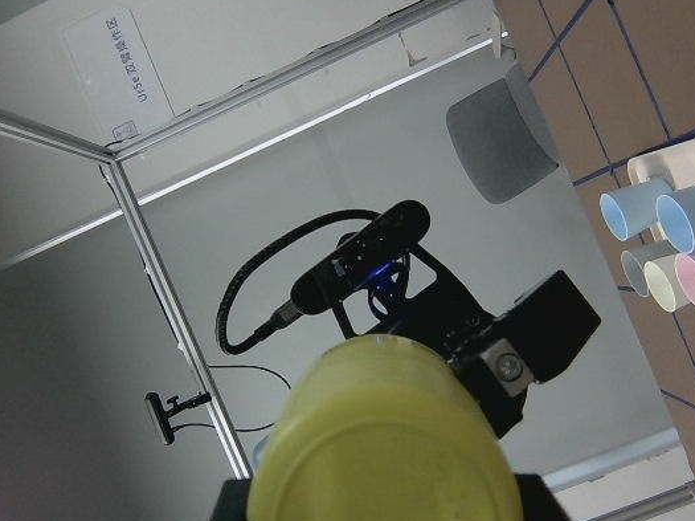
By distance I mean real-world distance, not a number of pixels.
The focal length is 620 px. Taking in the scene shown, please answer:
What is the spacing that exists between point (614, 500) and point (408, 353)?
2699 mm

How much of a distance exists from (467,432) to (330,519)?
35mm

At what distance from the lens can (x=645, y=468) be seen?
8.045 feet

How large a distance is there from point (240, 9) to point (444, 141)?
38.90 inches

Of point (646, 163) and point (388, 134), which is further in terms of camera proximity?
point (388, 134)

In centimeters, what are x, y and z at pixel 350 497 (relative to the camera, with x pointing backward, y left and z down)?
(-13.2, -0.1, 5.1)

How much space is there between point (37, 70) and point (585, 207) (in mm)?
2339

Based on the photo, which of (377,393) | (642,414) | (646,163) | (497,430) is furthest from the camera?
(642,414)

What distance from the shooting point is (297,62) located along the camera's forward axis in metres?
1.351

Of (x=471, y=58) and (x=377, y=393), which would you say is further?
(x=471, y=58)

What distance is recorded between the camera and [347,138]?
254.9 cm

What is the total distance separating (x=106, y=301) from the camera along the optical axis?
262.5 cm

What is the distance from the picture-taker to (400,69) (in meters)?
2.513

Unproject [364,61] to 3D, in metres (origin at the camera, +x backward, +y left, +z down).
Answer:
(-2.523, -0.069, -0.802)

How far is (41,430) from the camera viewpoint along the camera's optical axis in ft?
8.766

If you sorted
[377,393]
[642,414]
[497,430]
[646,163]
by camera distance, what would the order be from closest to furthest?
[377,393] < [497,430] < [646,163] < [642,414]

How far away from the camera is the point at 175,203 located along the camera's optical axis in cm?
261.6

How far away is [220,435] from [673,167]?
1.042 meters

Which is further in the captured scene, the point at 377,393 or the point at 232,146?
the point at 232,146

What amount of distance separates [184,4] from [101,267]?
114.7 cm

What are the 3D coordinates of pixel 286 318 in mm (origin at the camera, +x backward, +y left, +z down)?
(-387, 38, 37)

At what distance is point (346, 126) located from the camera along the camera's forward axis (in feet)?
8.359

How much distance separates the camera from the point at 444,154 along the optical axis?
251.6cm
